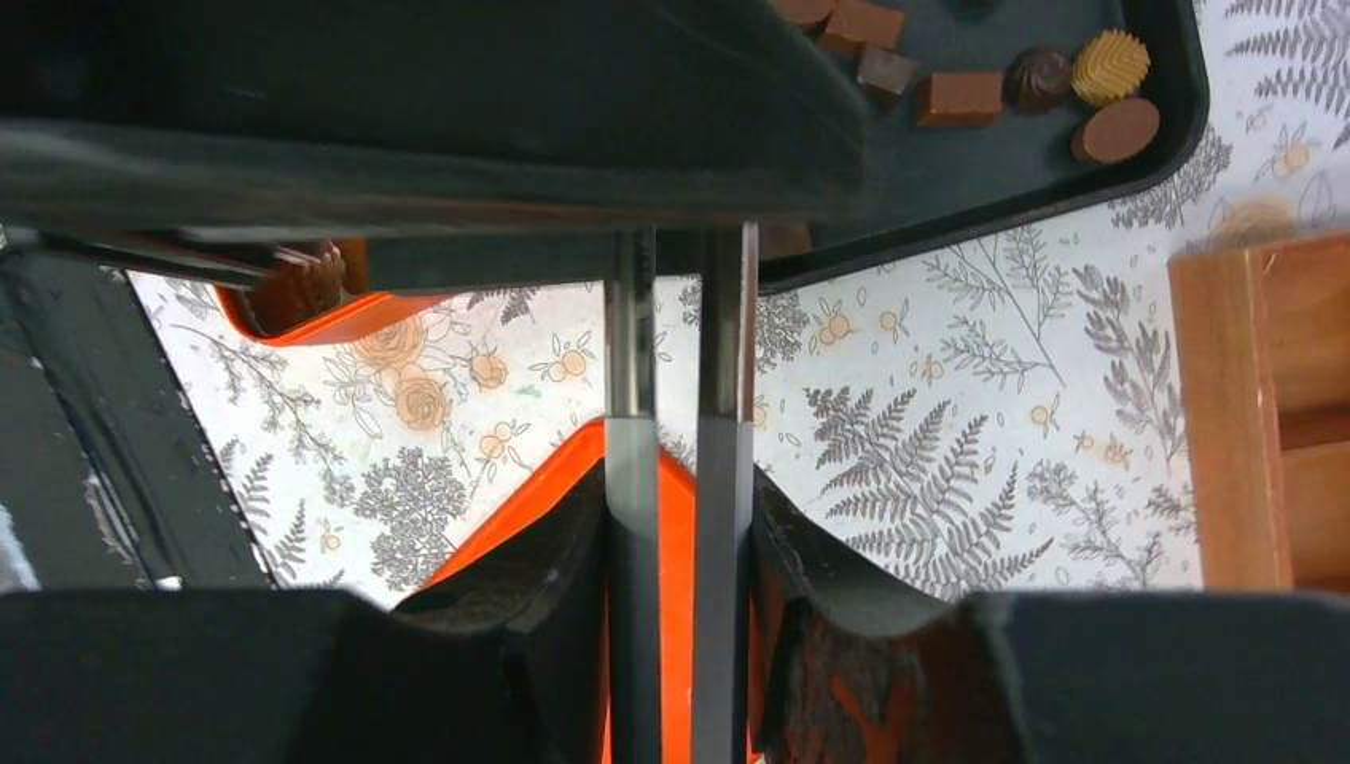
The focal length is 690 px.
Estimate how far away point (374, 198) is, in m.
0.060
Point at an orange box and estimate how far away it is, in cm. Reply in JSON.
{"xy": [344, 325], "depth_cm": 30.8}
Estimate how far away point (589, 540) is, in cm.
9.8
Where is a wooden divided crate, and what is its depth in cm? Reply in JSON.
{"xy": [1296, 338], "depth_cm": 32.4}
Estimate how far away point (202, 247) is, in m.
0.092
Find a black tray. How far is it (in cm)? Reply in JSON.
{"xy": [963, 183], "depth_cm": 32.8}
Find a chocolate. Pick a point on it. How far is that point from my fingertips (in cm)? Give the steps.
Where the fingertips would meet: pixel (677, 474), depth ≈ 14.9 cm
Chocolate: pixel (1038, 83), depth ≈ 30.8 cm
Ahead = object depth - fingertip depth = 30.8 - 14.9 = 15.9 cm
Right of the fingertips ≈ 16.2 cm
Down from the fingertips ≈ -15.7 cm
Distance = √(ahead² + right² + down²) = √(15.9² + 16.2² + (-15.7)²) = 27.6 cm
